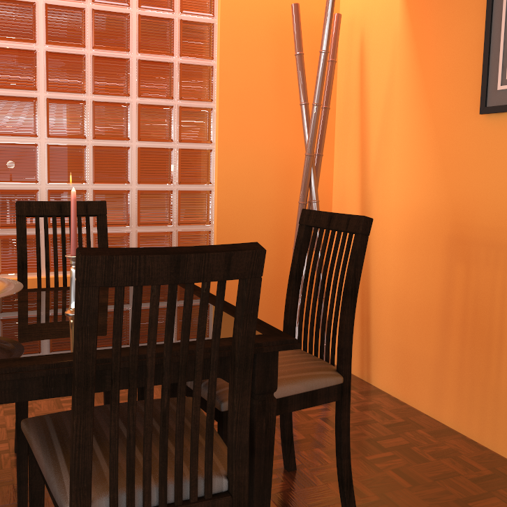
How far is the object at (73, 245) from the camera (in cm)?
140.6
